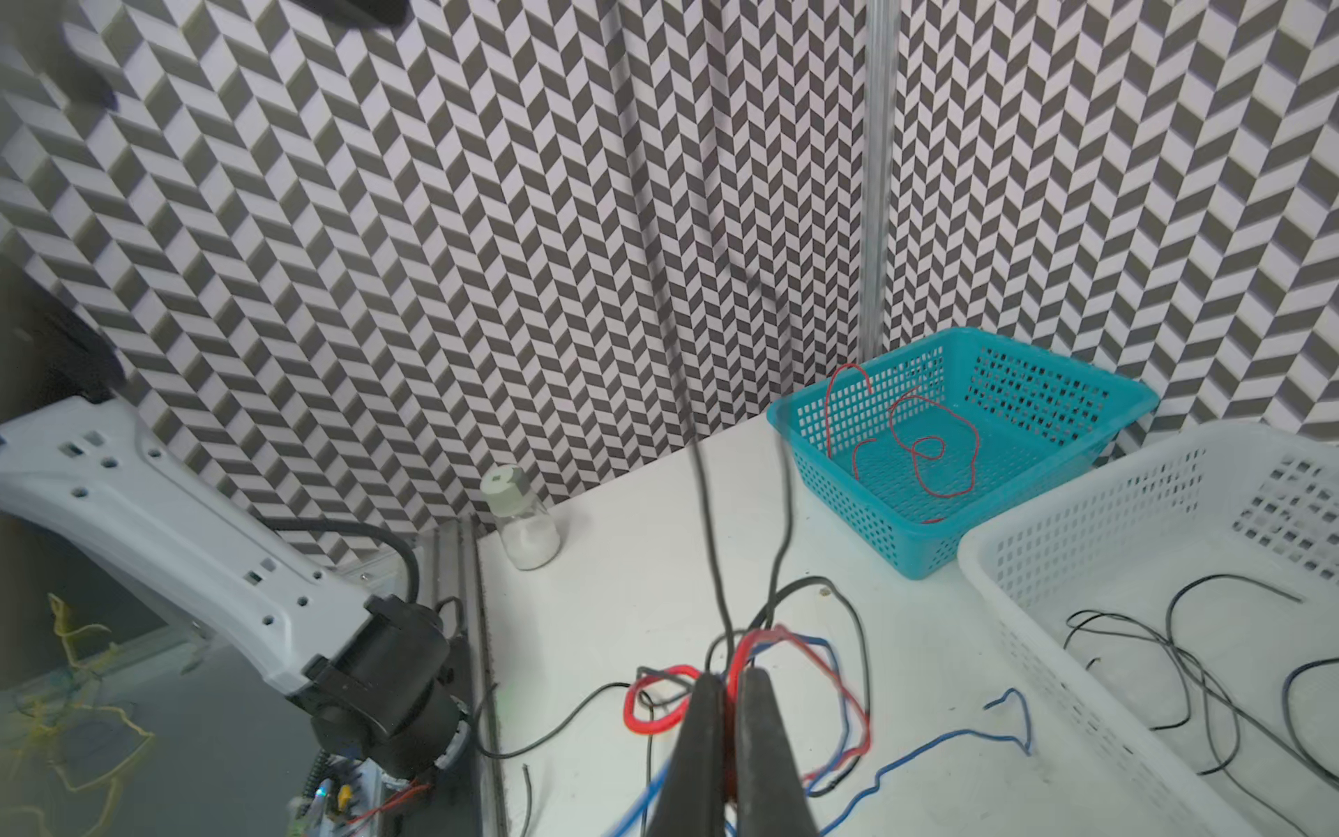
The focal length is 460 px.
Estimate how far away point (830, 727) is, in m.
0.39
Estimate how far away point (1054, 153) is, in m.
0.52
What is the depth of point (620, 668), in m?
0.47
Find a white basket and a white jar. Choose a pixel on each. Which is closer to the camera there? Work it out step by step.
White basket: pixel (1224, 498), depth ≈ 44.3 cm
White jar: pixel (532, 542), depth ≈ 57.3 cm
Comparison: 44.3 < 57.3
Closer: white basket
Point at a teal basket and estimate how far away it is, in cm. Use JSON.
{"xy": [1048, 408], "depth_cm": 59.1}
